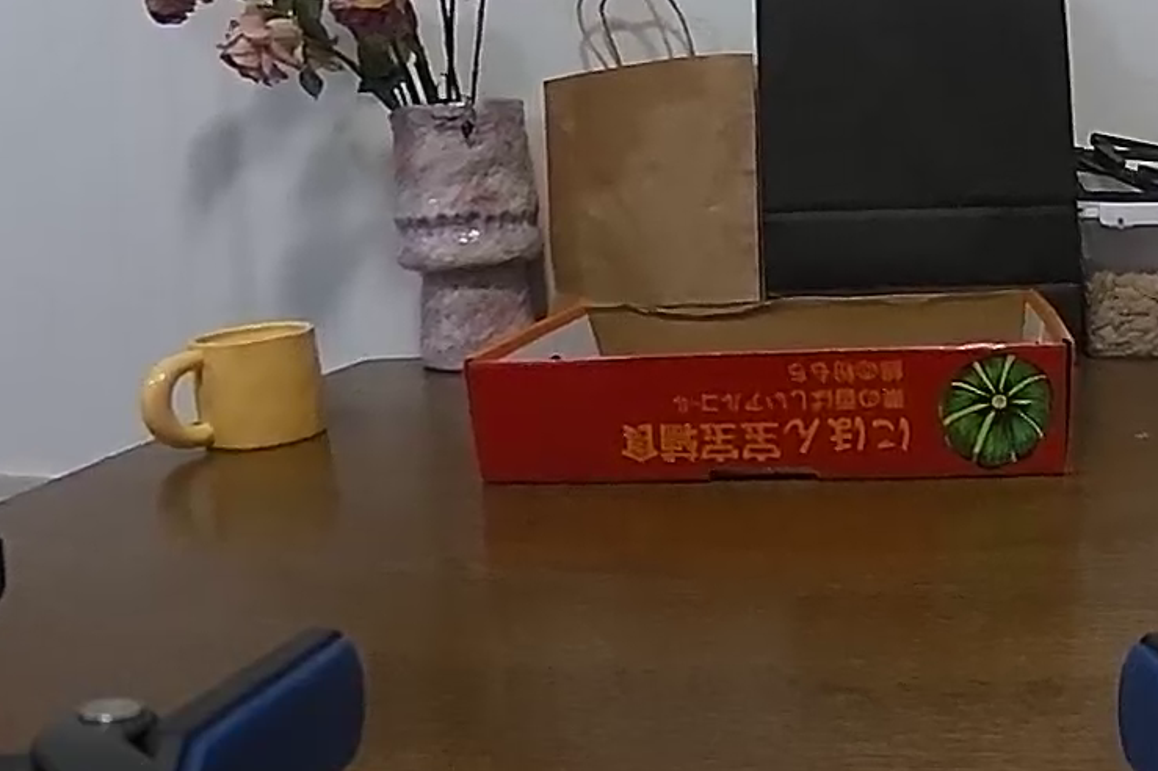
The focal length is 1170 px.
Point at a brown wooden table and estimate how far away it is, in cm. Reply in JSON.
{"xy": [745, 616], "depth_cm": 44.0}
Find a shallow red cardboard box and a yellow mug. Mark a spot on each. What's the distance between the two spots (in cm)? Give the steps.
Shallow red cardboard box: pixel (768, 412), depth: about 61.2 cm
Yellow mug: pixel (238, 387), depth: about 75.4 cm
Difference in the image plane: about 36.2 cm
Depth difference = 75.4 - 61.2 = 14.2 cm
Distance = sqrt(difference in the image plane^2 + depth difference^2) = sqrt(36.2^2 + 14.2^2) = 38.9 cm
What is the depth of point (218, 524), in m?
0.591
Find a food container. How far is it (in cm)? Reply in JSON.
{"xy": [1144, 278], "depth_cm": 89.5}
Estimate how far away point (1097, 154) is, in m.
0.896
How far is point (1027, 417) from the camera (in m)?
0.593
